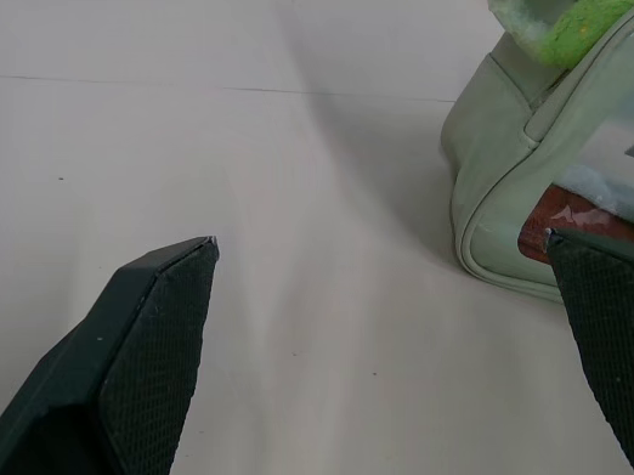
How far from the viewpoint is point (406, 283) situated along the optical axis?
22.4 centimetres

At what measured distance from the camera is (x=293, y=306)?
19.4 cm

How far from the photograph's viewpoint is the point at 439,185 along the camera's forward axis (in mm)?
284

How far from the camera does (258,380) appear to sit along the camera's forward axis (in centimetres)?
16.8

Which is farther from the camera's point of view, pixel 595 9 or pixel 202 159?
pixel 202 159

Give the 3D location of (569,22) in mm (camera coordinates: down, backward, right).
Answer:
(-84, -178, 98)

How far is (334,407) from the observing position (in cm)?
17.1

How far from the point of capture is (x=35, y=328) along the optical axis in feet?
0.508

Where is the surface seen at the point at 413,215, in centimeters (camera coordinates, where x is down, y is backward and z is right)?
(-1.2, -25.9, 5.3)

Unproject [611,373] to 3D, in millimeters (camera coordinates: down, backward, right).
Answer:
(22, -77, 48)

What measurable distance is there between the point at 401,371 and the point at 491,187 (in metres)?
0.089

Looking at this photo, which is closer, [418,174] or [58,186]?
[58,186]

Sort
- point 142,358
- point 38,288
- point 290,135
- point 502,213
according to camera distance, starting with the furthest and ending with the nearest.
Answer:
1. point 290,135
2. point 502,213
3. point 38,288
4. point 142,358

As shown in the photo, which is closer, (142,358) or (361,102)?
(142,358)

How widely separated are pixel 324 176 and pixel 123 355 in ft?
0.661

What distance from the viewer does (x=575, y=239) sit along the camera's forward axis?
0.089 metres

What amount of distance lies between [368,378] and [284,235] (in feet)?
0.242

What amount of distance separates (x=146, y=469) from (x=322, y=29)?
0.367 meters

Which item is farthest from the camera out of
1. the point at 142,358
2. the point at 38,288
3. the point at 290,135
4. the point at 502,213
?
the point at 290,135

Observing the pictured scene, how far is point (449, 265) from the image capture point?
24.2 centimetres

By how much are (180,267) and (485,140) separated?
0.595 ft

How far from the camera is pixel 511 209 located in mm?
212
